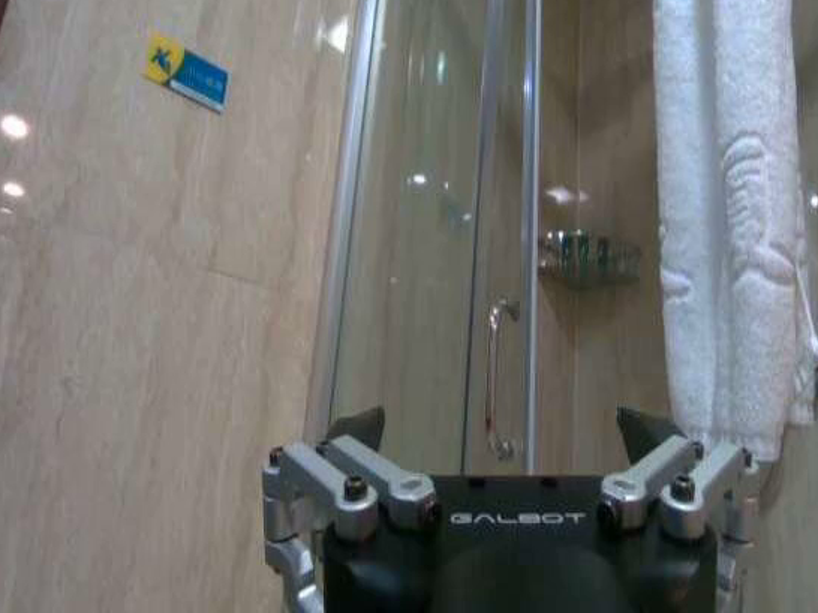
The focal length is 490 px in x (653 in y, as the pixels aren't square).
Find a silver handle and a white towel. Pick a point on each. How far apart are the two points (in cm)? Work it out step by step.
Silver handle: at (504, 448), depth ≈ 59.6 cm
White towel: at (743, 349), depth ≈ 41.7 cm
Offset across the image ≈ 22.7 cm
Depth offset = 59.6 − 41.7 = 17.9 cm
Total distance = √(offset across the image² + depth offset²) = √(22.7² + 17.9²) = 28.9 cm
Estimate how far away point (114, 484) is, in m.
0.66
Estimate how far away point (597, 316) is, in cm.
140.9
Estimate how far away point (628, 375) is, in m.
1.30
